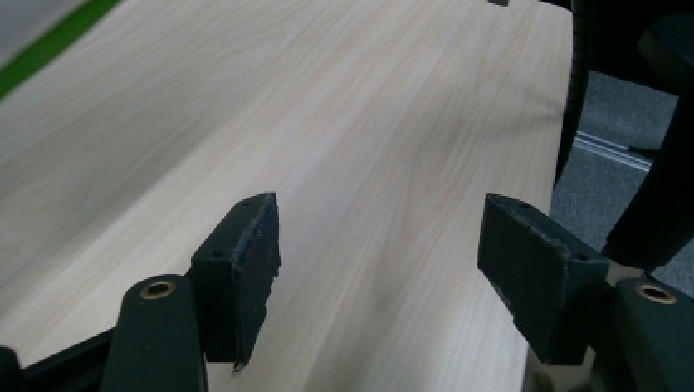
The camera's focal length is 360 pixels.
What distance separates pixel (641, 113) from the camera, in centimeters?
131.8 centimeters
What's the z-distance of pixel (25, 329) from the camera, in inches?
5.9 inches
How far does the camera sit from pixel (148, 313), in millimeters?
61 millimeters
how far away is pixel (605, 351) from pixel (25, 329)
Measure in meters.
0.204 meters
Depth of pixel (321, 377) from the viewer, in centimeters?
14.7 centimeters
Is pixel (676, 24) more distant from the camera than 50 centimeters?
no
